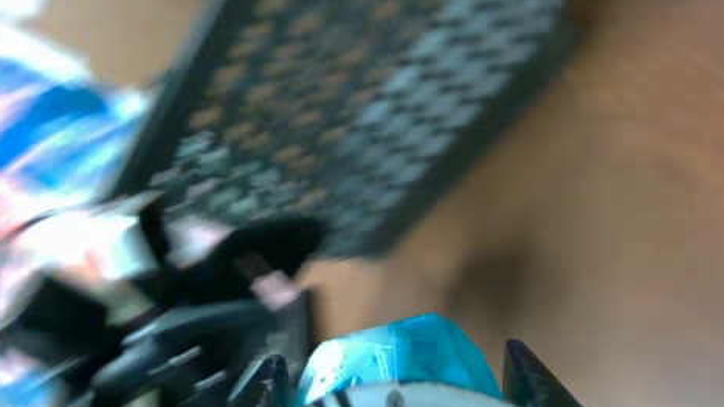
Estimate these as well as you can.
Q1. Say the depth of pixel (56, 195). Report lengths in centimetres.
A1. 101.8

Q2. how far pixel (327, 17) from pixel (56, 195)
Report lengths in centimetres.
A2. 88.3

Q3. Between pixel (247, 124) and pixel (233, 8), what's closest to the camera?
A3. pixel (233, 8)

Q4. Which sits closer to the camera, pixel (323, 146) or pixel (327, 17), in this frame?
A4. pixel (327, 17)

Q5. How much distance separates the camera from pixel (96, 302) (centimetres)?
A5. 36.2

